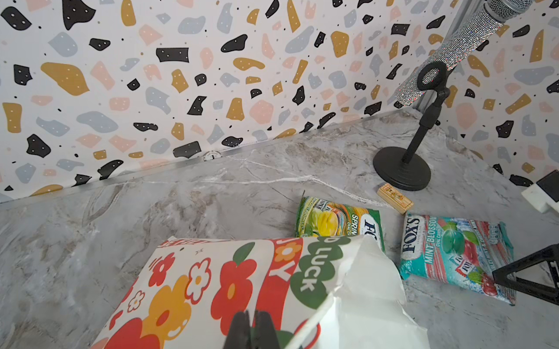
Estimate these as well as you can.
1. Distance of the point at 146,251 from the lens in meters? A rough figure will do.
around 0.44 metres
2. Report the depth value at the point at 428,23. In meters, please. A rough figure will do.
around 0.69 metres
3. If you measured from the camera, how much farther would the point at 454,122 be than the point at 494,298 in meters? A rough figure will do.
around 0.34 metres
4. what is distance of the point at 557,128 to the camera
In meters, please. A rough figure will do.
around 0.64 metres
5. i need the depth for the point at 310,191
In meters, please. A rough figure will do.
around 0.57 metres
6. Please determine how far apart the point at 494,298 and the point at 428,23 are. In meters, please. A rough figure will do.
around 0.54 metres
